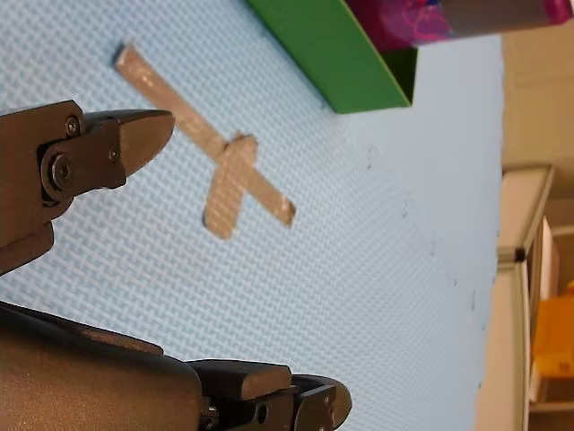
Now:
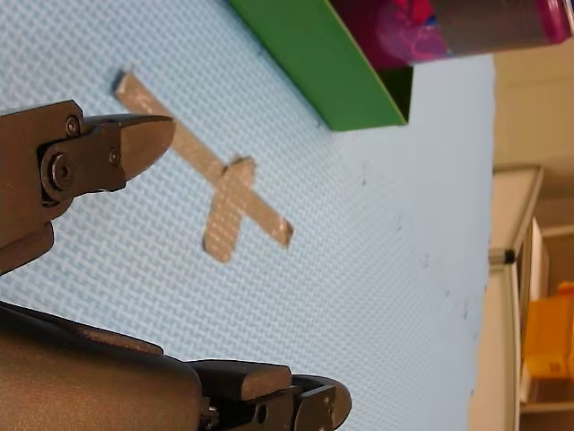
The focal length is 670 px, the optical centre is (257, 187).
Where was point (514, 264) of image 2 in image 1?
[524, 263]
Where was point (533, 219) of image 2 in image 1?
[543, 218]
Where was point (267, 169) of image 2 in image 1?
[269, 147]
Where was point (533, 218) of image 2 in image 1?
[543, 217]
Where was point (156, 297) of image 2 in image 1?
[154, 271]
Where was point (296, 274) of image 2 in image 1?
[298, 254]
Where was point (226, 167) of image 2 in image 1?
[227, 143]
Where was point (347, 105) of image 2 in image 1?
[350, 86]
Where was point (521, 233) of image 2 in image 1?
[531, 231]
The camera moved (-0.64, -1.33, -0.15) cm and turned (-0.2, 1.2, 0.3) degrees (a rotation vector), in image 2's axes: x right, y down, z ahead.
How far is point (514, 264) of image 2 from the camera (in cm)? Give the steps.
Same point in image 1: (524, 263)
Lens distortion: too large to triangulate
Estimated depth: about 145.0 cm
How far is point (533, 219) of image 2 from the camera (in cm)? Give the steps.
Same point in image 1: (543, 218)
Lens distortion: too large to triangulate
Estimated depth: about 169.3 cm
